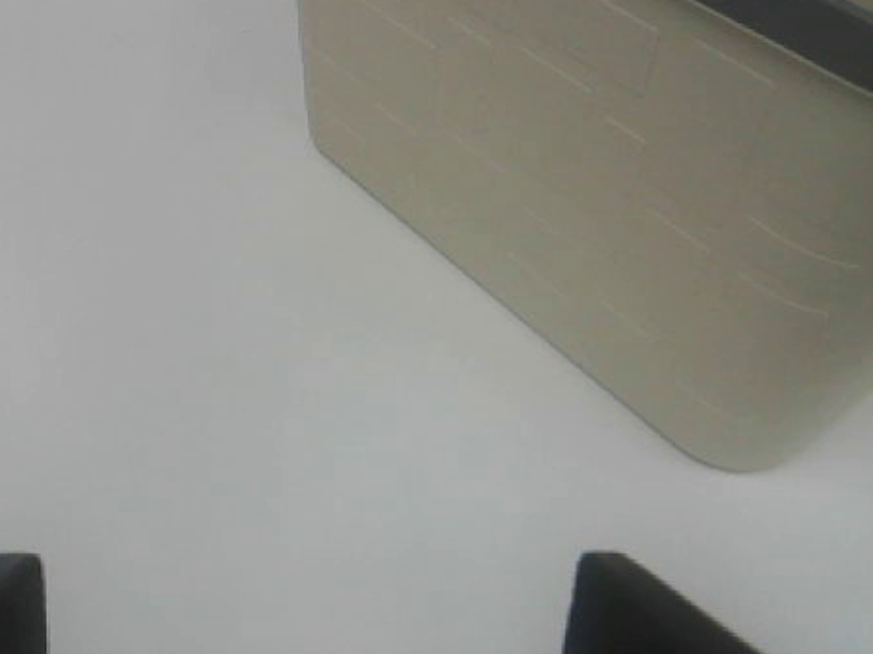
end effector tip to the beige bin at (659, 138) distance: 0.270 m.
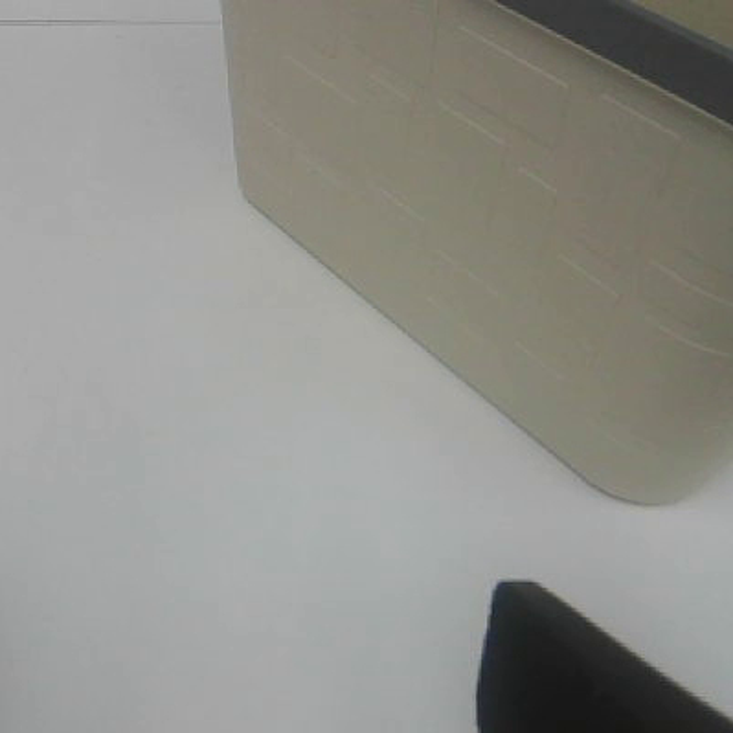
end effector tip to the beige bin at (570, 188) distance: 0.270 m.
